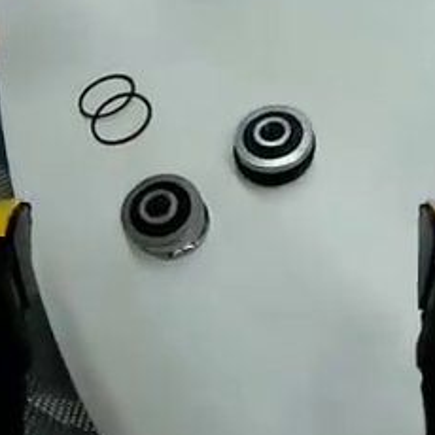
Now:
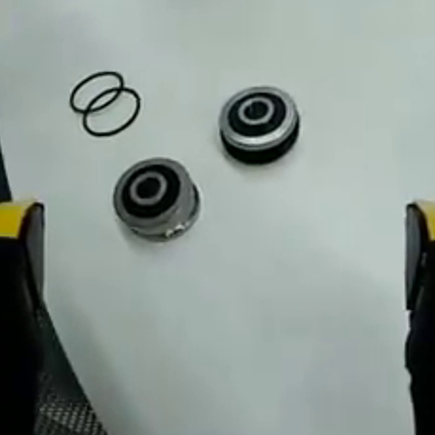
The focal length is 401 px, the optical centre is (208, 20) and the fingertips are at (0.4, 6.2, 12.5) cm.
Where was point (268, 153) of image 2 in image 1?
[282, 175]
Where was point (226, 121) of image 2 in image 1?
[240, 141]
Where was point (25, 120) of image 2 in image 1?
[32, 122]
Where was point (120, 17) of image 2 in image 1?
[132, 16]
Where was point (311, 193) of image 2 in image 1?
[324, 215]
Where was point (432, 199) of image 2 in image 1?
out of view
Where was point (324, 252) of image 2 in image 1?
[334, 278]
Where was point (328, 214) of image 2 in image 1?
[339, 240]
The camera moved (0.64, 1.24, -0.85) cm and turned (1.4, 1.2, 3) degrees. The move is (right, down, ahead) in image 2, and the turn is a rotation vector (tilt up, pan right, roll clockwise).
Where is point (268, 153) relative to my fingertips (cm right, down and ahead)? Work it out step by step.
Match in image 1: (282, 175)
Lens distortion: too large to triangulate
Estimated depth ≈ 19.4 cm
Right of the camera ≈ 3.0 cm
Down from the camera ≈ 6.7 cm
Offset = (right, down, depth) - fingertips = (3.0, 6.7, 19.4) - (0.4, 6.2, 12.5) = (2.6, 0.5, 6.9) cm
Between the fingers? no
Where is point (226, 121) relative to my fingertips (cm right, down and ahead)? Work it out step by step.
Match in image 1: (240, 141)
Lens distortion: small
With the camera's turn undone = (240, 141) rotated by (-1.4, -1.2, -3) degrees = (238, 150)
Parallax in y = 150 - 121 = 29 px
Pixels from centre = 150 - 20 = 130 px
Depth = (focal length * move down - pixels from centre * move ahead) / parallax = (401 * 1.24 - 130 * (-0.85)) / 29 = (497.24 - (-110.5)) / 29 = 607.74 / 29 = 21.0 cm
Right of the camera = (x - centre x) * depth / focal length = (226 - 208) * 21.0 / 401 = 0.9 cm
Down from the camera = (y - centre y) * depth / focal length = (121 - 20) * 21.0 / 401 = 5.3 cm
Offset = (right, down, depth) - fingertips = (0.9, 5.3, 21.0) - (0.4, 6.2, 12.5) = (0.5, -0.9, 8.5) cm
Between the fingers? no
